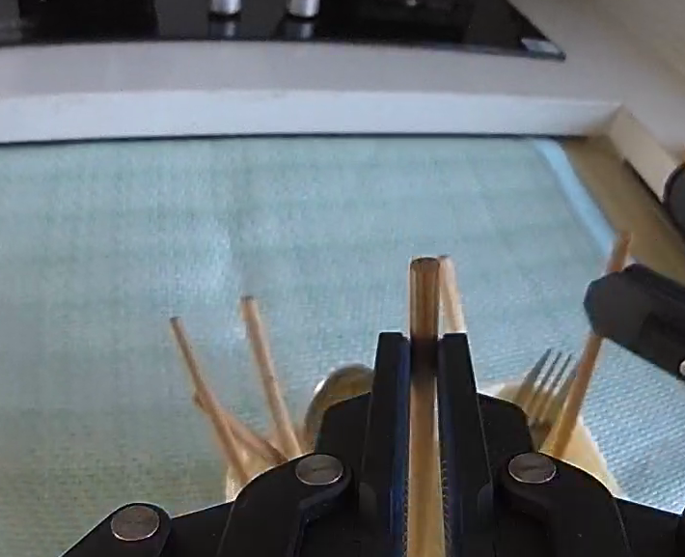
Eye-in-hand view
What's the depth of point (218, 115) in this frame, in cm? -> 52.7
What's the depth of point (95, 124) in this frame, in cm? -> 49.9
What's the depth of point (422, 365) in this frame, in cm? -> 11.4
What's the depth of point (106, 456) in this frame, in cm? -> 33.7
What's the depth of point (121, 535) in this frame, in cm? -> 6.9
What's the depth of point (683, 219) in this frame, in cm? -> 54.5
